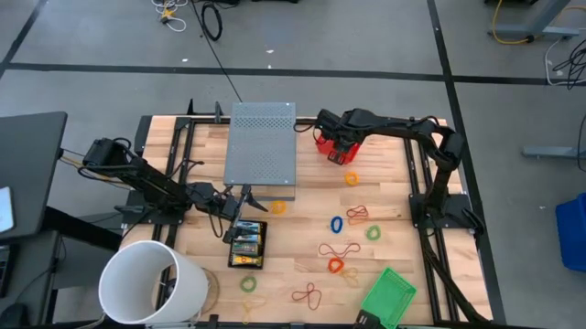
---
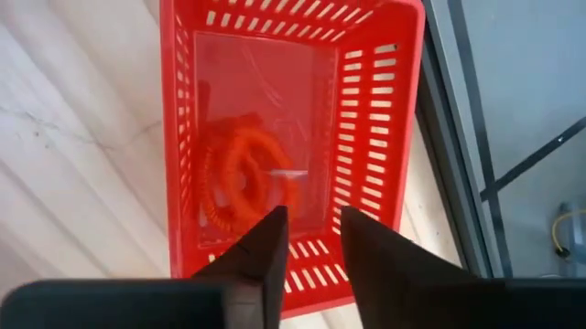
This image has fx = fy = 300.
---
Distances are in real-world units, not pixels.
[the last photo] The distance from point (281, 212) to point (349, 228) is 0.9 in.
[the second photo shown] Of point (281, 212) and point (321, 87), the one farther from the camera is point (321, 87).
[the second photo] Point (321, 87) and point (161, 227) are 4.9 in apart.
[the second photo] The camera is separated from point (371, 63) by 6.3 in.
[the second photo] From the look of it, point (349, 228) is 3.7 in from the camera.
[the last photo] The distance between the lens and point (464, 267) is 10.6 in.
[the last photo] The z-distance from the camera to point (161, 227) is 6.6 in.
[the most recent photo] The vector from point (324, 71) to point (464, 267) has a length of 8.8 in.
